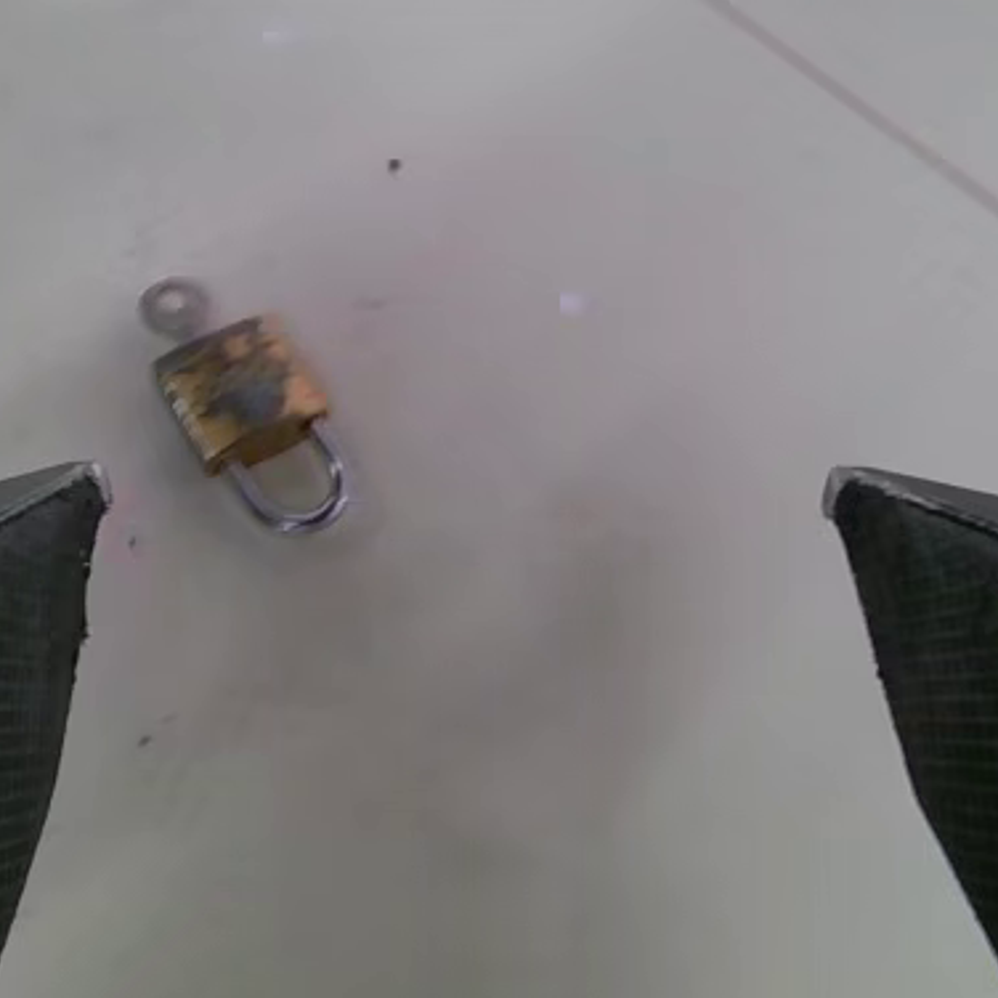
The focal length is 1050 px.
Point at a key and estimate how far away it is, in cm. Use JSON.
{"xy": [171, 303], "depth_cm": 20.9}
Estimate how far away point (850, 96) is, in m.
0.268
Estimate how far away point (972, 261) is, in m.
0.239
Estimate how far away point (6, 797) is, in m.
0.076
